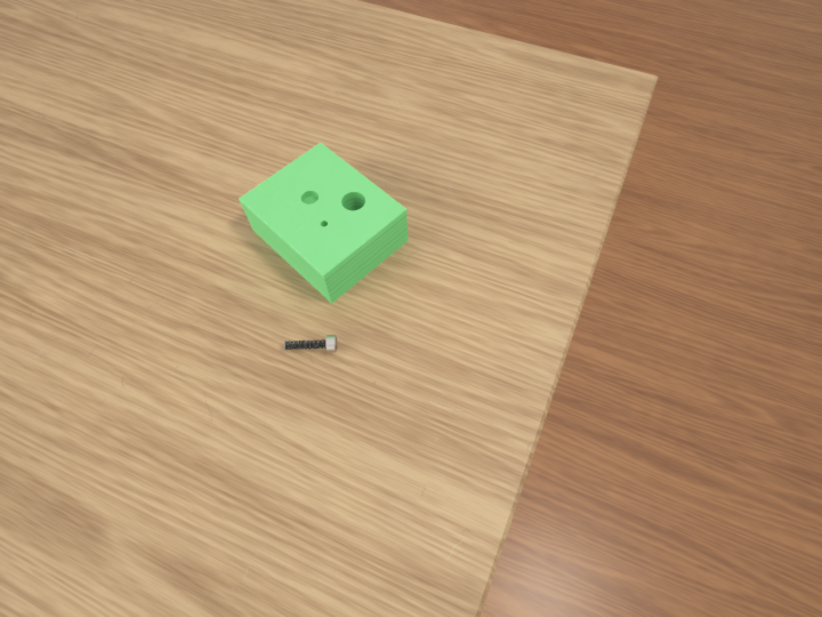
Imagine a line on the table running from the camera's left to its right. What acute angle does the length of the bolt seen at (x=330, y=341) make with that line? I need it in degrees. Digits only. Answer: 2
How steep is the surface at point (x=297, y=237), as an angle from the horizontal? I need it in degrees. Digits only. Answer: 0
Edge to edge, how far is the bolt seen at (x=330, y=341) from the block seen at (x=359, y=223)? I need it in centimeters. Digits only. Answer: 2.2
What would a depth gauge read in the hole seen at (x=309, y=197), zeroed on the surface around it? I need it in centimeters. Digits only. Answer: 0.5
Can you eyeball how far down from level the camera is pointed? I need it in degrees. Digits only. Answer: 61
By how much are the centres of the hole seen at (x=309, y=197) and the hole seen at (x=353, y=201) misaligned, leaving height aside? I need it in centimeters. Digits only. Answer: 2.5
